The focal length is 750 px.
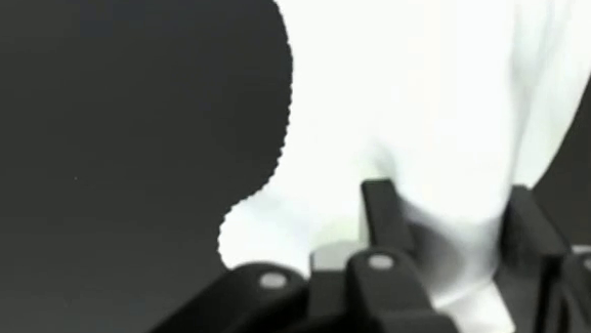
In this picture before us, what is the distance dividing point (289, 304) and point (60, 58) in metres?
0.340

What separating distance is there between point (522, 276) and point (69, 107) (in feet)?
1.112

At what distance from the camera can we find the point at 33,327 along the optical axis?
0.507 metres

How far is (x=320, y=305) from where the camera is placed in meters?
0.124

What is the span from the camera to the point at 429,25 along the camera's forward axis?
16.2 centimetres

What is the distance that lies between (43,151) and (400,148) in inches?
13.01

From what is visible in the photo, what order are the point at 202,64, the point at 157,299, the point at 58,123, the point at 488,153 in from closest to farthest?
1. the point at 488,153
2. the point at 202,64
3. the point at 58,123
4. the point at 157,299

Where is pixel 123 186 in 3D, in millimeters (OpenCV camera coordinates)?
(-102, 12, 449)

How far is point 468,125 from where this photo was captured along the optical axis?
158mm

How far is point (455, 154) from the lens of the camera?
15.8cm

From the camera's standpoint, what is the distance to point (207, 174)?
43.7 centimetres

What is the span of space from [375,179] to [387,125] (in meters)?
0.013

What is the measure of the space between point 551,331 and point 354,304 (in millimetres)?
39

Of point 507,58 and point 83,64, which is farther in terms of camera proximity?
point 83,64

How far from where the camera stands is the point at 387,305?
0.114m

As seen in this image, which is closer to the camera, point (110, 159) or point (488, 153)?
point (488, 153)

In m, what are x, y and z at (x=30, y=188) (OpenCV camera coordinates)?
(-0.160, 0.013, 0.460)

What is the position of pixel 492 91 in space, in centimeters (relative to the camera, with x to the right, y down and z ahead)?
(4.2, -1.6, 15.8)

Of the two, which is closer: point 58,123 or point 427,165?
point 427,165

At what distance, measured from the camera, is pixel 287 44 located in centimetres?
39.5

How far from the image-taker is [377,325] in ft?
0.338

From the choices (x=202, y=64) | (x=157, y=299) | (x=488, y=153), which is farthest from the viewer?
(x=157, y=299)

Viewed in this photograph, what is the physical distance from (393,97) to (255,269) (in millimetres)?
63
